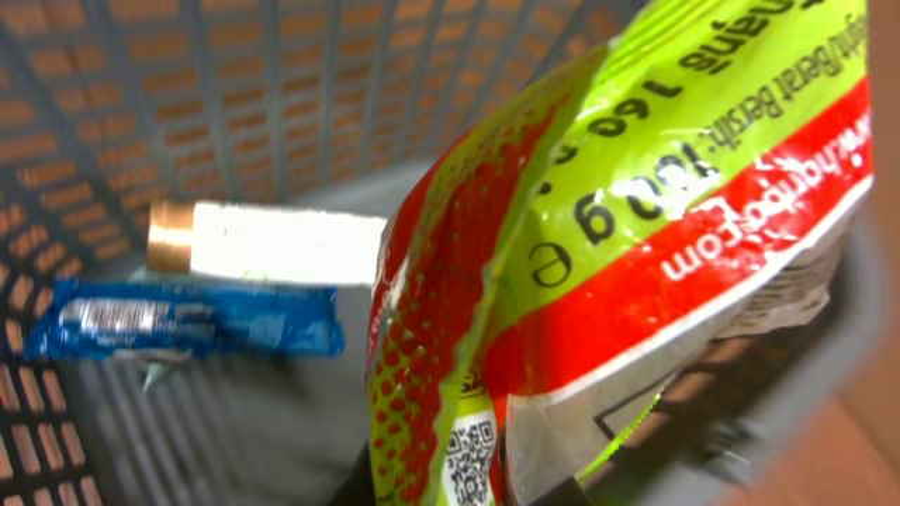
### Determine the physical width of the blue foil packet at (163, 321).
5.2 centimeters

